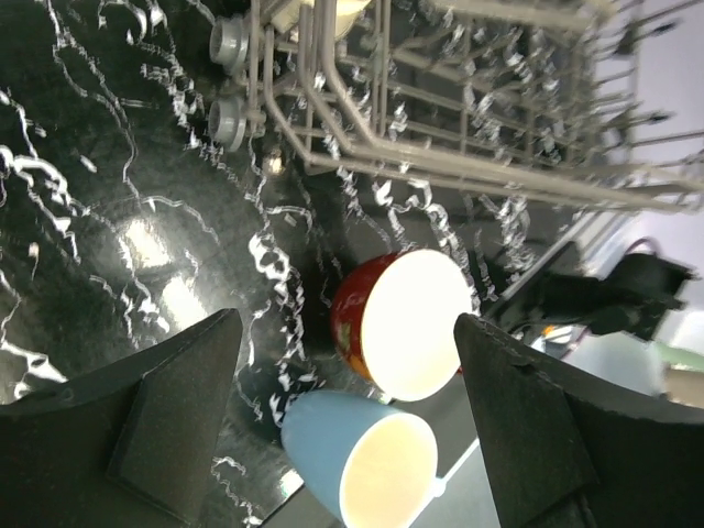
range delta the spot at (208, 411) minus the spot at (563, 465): 43 millimeters
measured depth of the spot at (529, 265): 539 millimeters
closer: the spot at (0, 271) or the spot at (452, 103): the spot at (0, 271)
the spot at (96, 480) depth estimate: 68 millimeters
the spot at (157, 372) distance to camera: 89 millimeters
